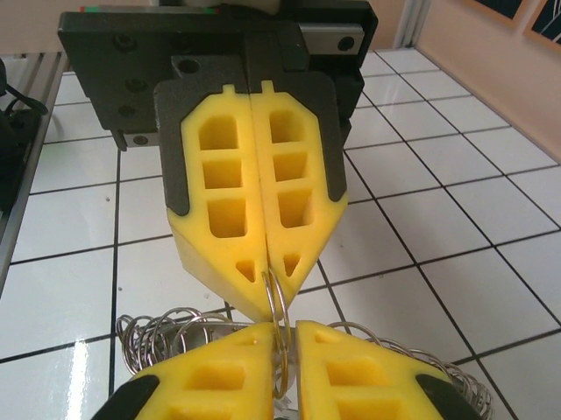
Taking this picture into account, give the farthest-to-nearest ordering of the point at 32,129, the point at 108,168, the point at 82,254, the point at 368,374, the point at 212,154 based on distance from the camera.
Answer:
the point at 32,129
the point at 108,168
the point at 82,254
the point at 212,154
the point at 368,374

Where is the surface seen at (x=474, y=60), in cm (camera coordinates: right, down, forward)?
(36.9, -29.1, 65.1)

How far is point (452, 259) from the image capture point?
37.1 centimetres

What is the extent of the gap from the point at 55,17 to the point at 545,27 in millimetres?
809

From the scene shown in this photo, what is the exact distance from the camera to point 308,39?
0.125 meters

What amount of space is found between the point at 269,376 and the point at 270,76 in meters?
0.081

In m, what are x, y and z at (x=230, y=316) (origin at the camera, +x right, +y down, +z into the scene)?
(-0.045, 0.093, 0.313)

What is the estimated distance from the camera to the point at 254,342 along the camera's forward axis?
78mm

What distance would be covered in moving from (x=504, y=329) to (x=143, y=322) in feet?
1.083

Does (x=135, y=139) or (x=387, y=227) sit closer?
(x=135, y=139)

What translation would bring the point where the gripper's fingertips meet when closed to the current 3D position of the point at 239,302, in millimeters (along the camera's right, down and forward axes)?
(-14, -9, 5)

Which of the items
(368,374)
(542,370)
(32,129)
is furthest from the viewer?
(32,129)

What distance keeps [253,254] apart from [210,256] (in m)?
0.011

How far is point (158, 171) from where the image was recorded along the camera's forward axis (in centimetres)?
43.9

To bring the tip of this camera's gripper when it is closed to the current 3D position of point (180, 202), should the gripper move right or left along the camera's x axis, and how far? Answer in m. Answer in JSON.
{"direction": "left", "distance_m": 0.028}

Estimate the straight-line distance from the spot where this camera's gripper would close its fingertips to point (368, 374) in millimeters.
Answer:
27

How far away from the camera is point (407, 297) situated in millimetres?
336

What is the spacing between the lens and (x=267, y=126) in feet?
0.326

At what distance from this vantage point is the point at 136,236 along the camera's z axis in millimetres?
368

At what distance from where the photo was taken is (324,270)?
353 millimetres

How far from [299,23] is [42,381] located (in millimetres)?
313

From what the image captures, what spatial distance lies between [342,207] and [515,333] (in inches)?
12.40

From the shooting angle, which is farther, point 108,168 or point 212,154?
point 108,168

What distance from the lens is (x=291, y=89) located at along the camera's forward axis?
10.3 cm

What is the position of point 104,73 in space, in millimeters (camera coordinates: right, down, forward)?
(-56, -45, 109)

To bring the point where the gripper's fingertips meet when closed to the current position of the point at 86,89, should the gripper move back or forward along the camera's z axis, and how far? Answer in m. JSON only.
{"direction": "forward", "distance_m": 0.019}

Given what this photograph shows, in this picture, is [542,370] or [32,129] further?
[32,129]
